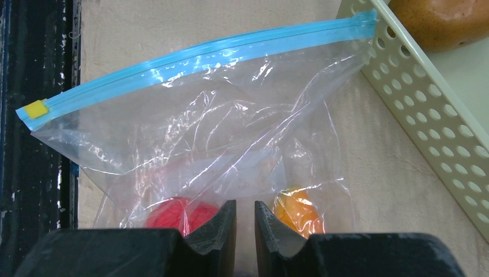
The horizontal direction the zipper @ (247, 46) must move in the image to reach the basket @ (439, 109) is right.
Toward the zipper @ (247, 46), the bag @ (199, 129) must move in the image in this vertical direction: up.
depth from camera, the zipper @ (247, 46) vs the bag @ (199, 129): closer
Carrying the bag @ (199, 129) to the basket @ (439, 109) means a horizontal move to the right in the frame.
